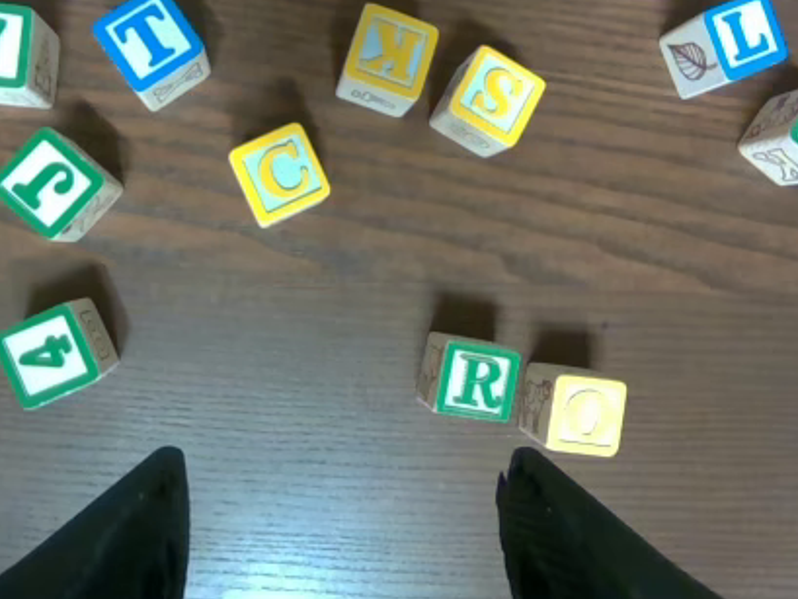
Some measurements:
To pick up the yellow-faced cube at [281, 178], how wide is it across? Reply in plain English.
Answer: Side to side, the width of the yellow-faced cube at [281, 178] is about 1.2 inches.
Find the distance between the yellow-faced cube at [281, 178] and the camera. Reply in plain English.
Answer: The z-distance from the camera to the yellow-faced cube at [281, 178] is 9.2 inches.
